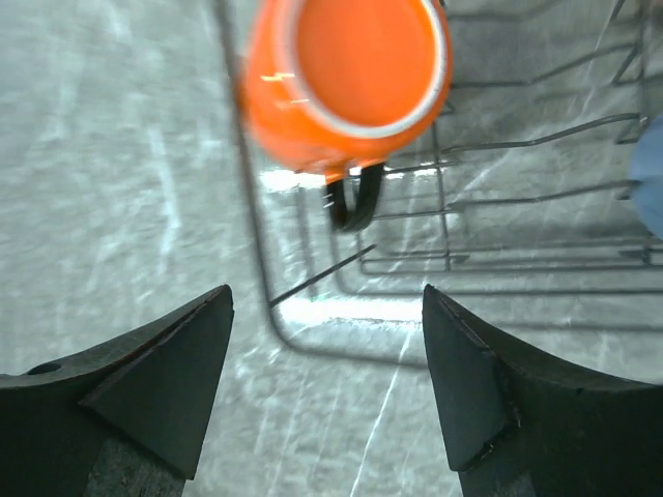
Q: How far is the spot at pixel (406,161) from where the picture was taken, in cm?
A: 28.9 cm
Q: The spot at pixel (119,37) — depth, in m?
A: 0.384 m
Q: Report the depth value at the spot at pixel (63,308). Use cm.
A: 51.4 cm
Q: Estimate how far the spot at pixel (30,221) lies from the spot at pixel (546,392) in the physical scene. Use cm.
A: 61.7 cm
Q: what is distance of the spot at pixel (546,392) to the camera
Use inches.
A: 2.3 in
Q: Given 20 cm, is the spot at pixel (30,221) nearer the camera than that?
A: No
